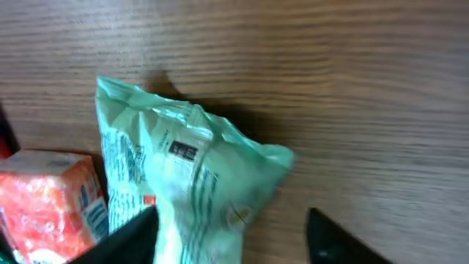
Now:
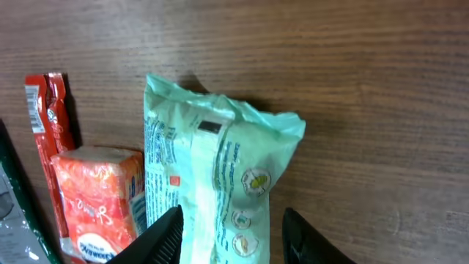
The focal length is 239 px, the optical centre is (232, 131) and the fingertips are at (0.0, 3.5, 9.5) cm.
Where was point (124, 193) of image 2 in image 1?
[74, 207]
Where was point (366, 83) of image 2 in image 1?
[341, 71]
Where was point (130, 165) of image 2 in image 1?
[76, 174]
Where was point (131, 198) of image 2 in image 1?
[84, 209]
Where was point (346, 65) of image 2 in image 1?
[317, 51]
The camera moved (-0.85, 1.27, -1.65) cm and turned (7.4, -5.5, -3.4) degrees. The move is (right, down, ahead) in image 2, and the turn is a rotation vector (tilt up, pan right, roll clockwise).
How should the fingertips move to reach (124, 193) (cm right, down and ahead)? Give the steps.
In image 1: (74, 207)
Lens distortion: small
With the camera's turn undone = (74, 207) rotated by (-7.4, 5.5, 3.4) degrees = (94, 228)
Shift in y = 228 - 193 = 35 px
Pixels from centre = 228 - 131 = 97 px
Depth = (focal length * move down - pixels from centre * move ahead) / shift = (239 * 1.27 - 97 * (-1.65)) / 35 = (303.53 - (-160.05)) / 35 = 463.58 / 35 = 13.2 cm
Right of the camera = (x - centre x) * depth / focal length = (124 - 232) * 13.2 / 239 = -6.0 cm
Down from the camera = (y - centre y) * depth / focal length = (193 - 131) * 13.2 / 239 = 3.4 cm
Offset = (right, down, depth) - fingertips = (-6.0, 3.4, 13.2) - (0.0, 3.5, 9.5) = (-6.0, -0.1, 3.7) cm
Would the fingertips close on that exact spot? no
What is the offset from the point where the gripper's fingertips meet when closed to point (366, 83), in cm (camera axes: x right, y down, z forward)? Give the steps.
In image 1: (341, 71)
Lens distortion: small
With the camera's turn undone = (341, 71) rotated by (-7.4, 5.5, 3.4) degrees = (370, 108)
Shift in y = 108 - 83 = 25 px
Pixels from centre = 108 - 131 = -23 px
Depth = (focal length * move down - pixels from centre * move ahead) / shift = (239 * 1.27 - (-23) * (-1.65)) / 25 = (303.53 - 37.95) / 25 = 265.58 / 25 = 10.6 cm
Right of the camera = (x - centre x) * depth / focal length = (366 - 232) * 10.6 / 239 = 5.9 cm
Down from the camera = (y - centre y) * depth / focal length = (83 - 131) * 10.6 / 239 = -2.1 cm
Offset = (right, down, depth) - fingertips = (5.9, -2.1, 10.6) - (0.0, 3.5, 9.5) = (5.9, -5.6, 1.1) cm
Would the fingertips close on that exact spot? no
